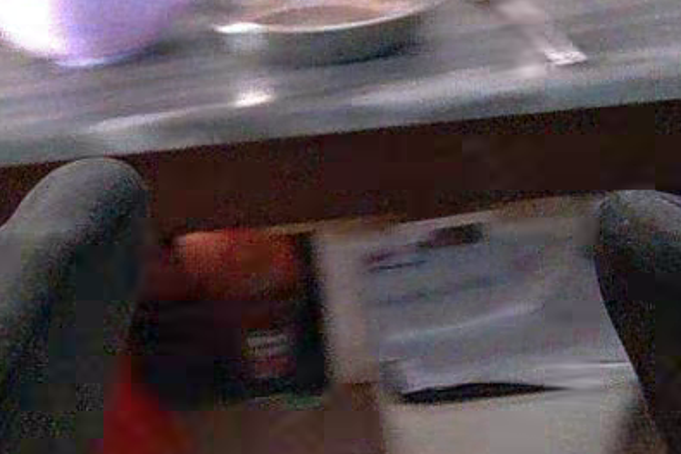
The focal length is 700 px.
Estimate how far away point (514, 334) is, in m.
0.846
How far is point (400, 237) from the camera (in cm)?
96.8
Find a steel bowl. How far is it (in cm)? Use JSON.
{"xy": [330, 11], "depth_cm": 47.8}
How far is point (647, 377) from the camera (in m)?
0.088
